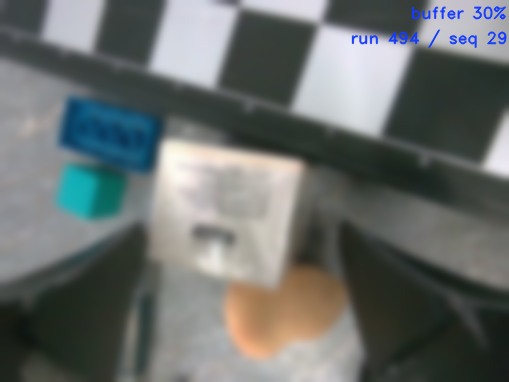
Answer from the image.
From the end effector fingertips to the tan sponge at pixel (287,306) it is four centimetres.
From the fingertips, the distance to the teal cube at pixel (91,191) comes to nine centimetres.
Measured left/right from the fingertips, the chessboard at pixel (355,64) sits four centimetres to the right.
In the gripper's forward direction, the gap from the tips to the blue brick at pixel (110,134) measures seven centimetres.
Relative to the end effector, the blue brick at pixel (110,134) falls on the left.
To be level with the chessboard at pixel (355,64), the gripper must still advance four centimetres.
